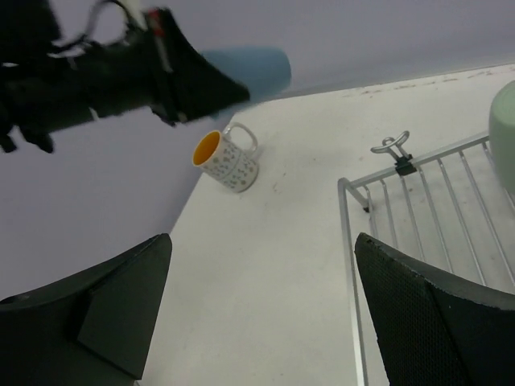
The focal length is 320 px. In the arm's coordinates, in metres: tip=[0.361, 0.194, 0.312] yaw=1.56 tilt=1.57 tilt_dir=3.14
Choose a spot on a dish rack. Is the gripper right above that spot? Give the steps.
Dish rack: at (438, 205)
Spot straight below the gripper: (446, 354)
Offset right in the picture ≈ 0.051 m (as if seen from straight overhead; perspective puts the point's pixel left of the landing spot)
Offset up in the picture ≈ 0.169 m
Picture right, in the arm's axes = (cos(yaw), sin(yaw)) = (cos(1.56), sin(1.56)) = (0.011, 1.000)
Picture up, in the arm's axes = (-sin(yaw), cos(yaw)) = (-1.000, 0.011)
Move = offset right × picture right + offset up × picture up = 0.051 × (0.011, 1.000) + 0.169 × (-1.000, 0.011) = (-0.168, 0.053) m
New position = tip + move = (0.361, 0.194) + (-0.168, 0.053) = (0.193, 0.247) m
Distance to move = √((-0.168)² + 0.053²) = 0.176 m
Lined up (within 0.02 m)? 0.176 ≥ 0.02, so no
